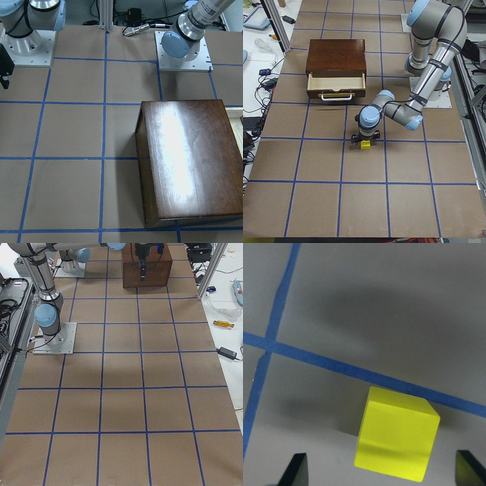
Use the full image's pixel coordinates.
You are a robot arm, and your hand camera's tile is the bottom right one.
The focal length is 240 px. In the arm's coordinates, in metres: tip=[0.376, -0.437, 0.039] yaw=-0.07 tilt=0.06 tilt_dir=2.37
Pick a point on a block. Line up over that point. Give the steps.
Block: pixel (396, 434)
Going straight down, the gripper lands at: (379, 457)
Gap right in the picture ≈ 0.010 m
Gap up in the picture ≈ 0.017 m
Picture right, in the arm's axes = (cos(yaw), sin(yaw)) = (cos(-0.07), sin(-0.07)) = (0.998, -0.070)
Picture up, in the arm's axes = (-sin(yaw), cos(yaw)) = (0.070, 0.998)
Move = gap right × picture right + gap up × picture up = 0.010 × (0.998, -0.070) + 0.017 × (0.070, 0.998) = (0.011, 0.016) m
New position = tip + move = (0.376, -0.437) + (0.011, 0.016) = (0.387, -0.421) m
Distance to move = √(0.011² + 0.016²) = 0.019 m
Lined up to begin with (within 0.02 m)? 0.019 < 0.02, so yes
